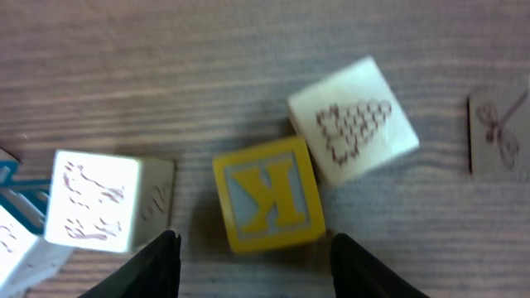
Operator: Should a planner that only sees the right half of the picture be able to grasp the white cube at x=111, y=194?
Robot: no
Operator: Which side should I shove the white cube at x=111, y=194 from, right or left, so it slides out of the frame across the more distant side edge?
Robot: left
